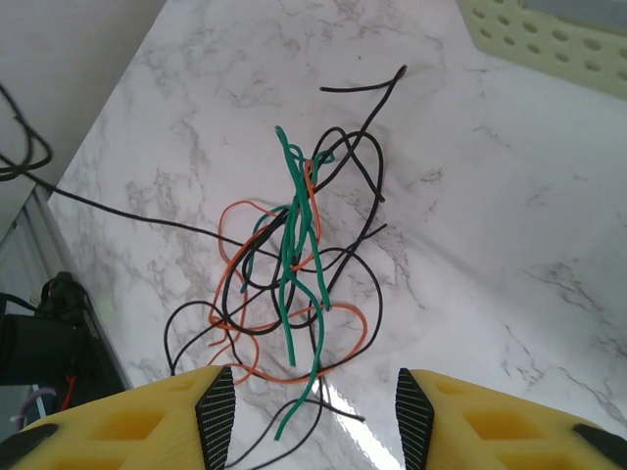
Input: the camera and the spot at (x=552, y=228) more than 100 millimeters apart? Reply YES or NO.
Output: YES
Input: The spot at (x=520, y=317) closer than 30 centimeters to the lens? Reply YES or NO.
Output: YES
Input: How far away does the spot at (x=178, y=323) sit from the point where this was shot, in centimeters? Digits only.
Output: 31.8
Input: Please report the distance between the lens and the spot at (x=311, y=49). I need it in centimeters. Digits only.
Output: 32.0
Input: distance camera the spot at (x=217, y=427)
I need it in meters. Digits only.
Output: 0.082
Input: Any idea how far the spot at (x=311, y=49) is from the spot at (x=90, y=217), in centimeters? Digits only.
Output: 32.0
